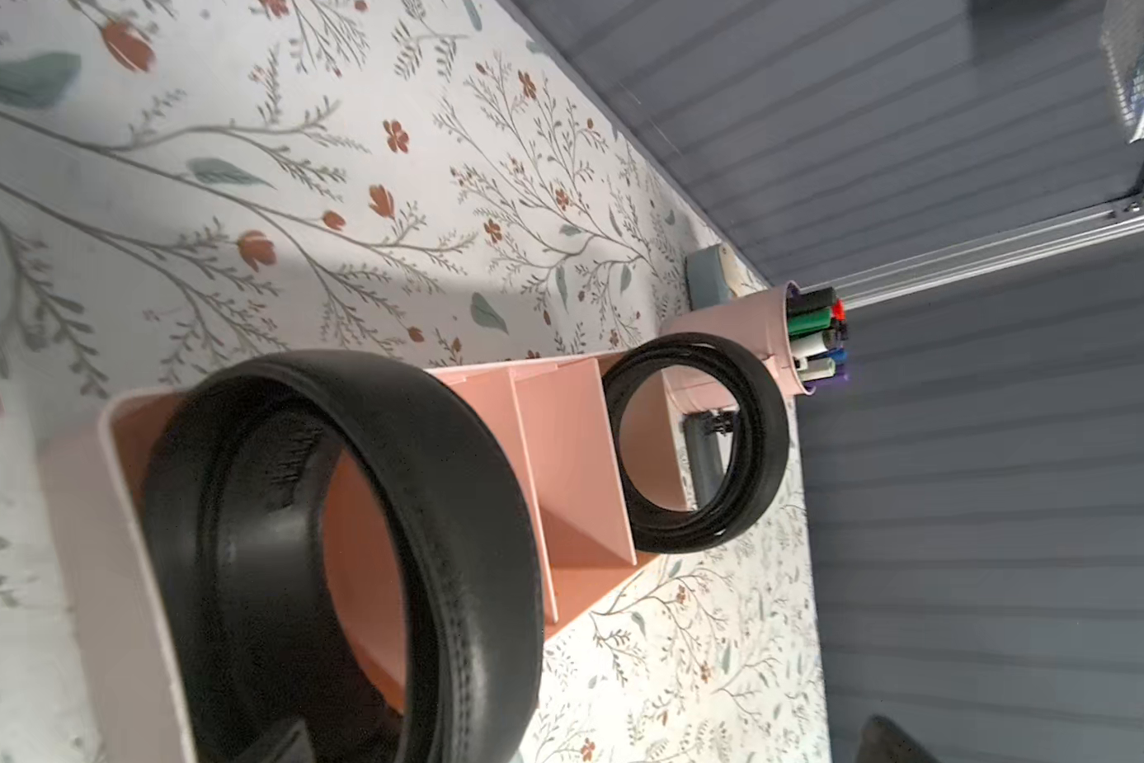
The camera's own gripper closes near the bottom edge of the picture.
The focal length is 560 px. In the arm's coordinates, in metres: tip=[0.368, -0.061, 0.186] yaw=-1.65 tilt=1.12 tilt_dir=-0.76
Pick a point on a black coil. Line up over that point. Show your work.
Black coil: pixel (458, 581)
Where the gripper would land: (462, 726)
Offset right in the image ≈ -0.007 m
Offset up in the image ≈ 0.027 m
Image right, in the arm's axes = (cos(yaw), sin(yaw)) = (cos(-1.65), sin(-1.65)) = (-0.079, -0.997)
Image up, in the arm's axes = (-sin(yaw), cos(yaw)) = (0.997, -0.079)
Move = offset right × image right + offset up × image up = -0.007 × (-0.079, -0.997) + 0.027 × (0.997, -0.079) = (0.027, 0.005) m
Goal = tip + move = (0.368, -0.061) + (0.027, 0.005) = (0.395, -0.056) m
Distance to move = √(0.027² + 0.005²) = 0.027 m
Lined up to begin with (within 0.02 m)? 0.027 ≥ 0.02, so no
